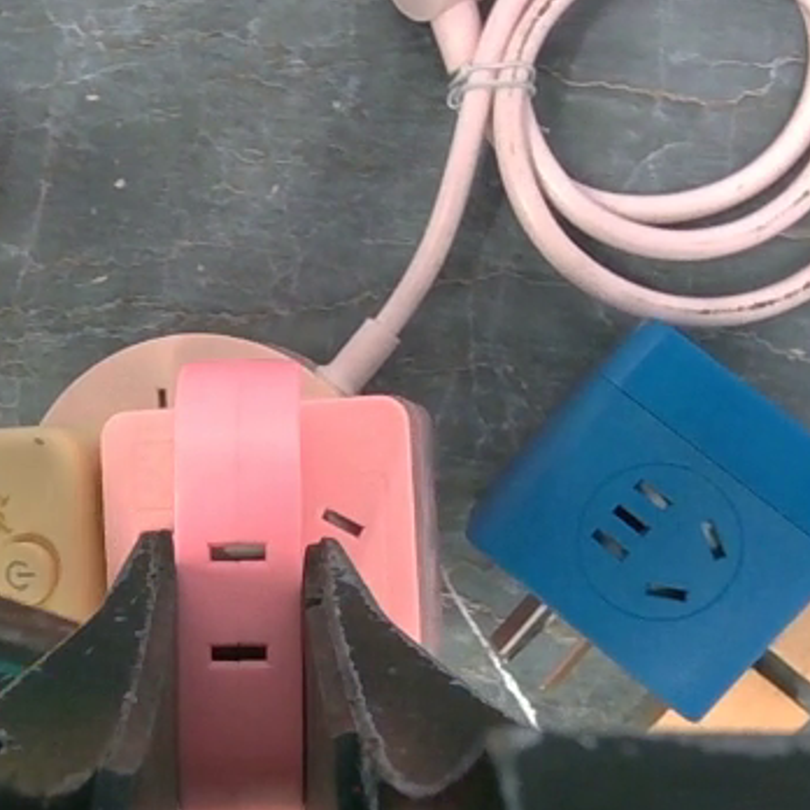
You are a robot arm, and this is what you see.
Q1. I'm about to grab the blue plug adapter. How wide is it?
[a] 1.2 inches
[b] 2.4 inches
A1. [b] 2.4 inches

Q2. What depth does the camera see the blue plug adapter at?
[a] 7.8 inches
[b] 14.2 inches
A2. [a] 7.8 inches

